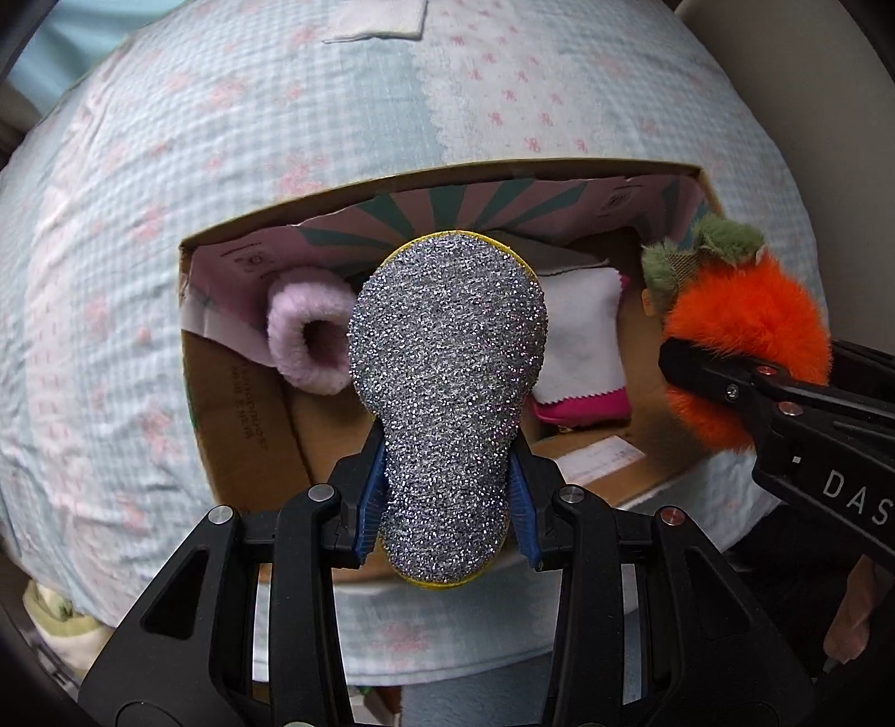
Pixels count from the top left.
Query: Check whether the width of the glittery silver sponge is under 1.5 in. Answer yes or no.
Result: No.
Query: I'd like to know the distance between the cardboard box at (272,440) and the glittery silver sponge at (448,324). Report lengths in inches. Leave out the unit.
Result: 5.9
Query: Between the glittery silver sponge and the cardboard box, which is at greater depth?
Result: cardboard box
